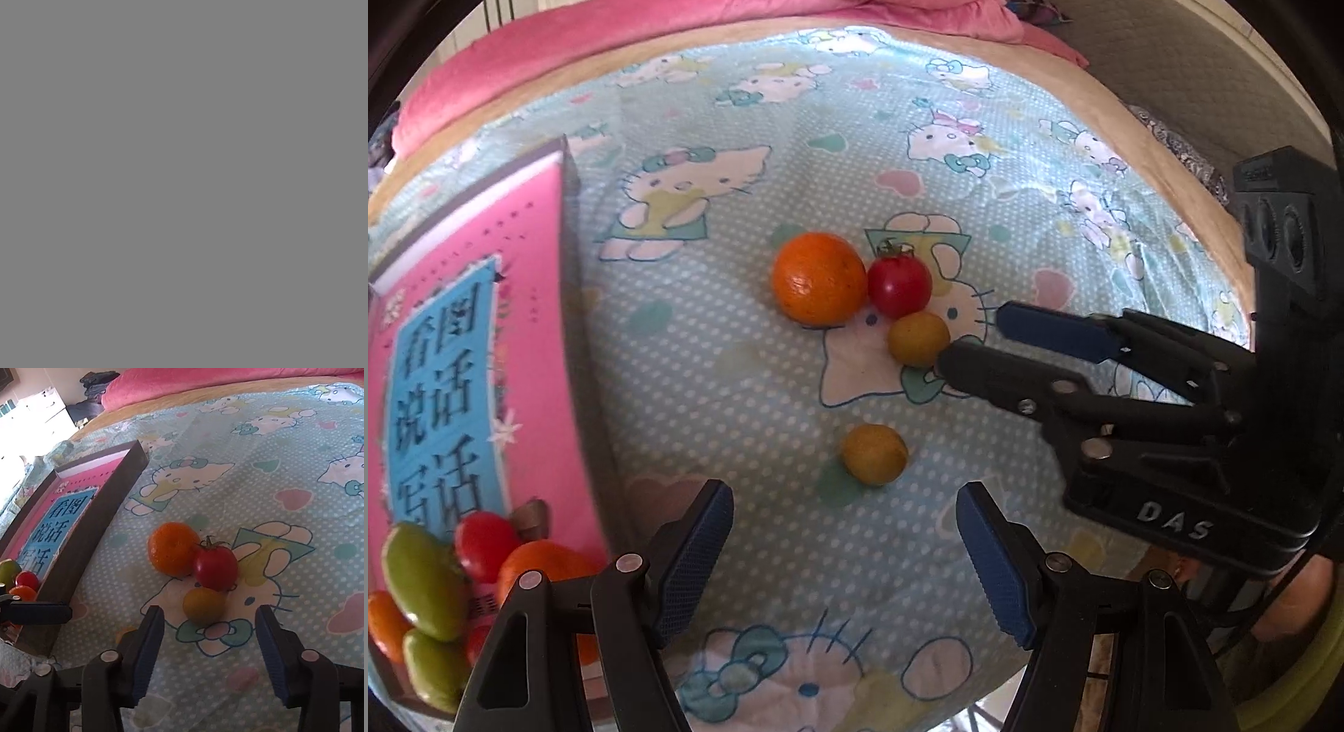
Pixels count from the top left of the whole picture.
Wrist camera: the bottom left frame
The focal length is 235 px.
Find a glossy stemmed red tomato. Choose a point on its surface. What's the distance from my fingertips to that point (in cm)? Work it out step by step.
Where the fingertips would meet: pixel (213, 614), depth ≈ 12.9 cm
Glossy stemmed red tomato: pixel (216, 568), depth ≈ 15.0 cm
Ahead = object depth − fingertip depth = 15.0 − 12.9 = 2.1 cm
Right of the fingertips ≈ 0.2 cm
Down from the fingertips ≈ -2.5 cm
Total distance = √(ahead² + right² + down²) = √(2.1² + 0.2² + (-2.5)²) = 3.3 cm
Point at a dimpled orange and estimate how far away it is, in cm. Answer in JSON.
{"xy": [173, 552], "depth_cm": 16.2}
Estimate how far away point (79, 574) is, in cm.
20.7
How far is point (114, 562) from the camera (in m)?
0.20
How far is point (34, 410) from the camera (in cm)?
95.8
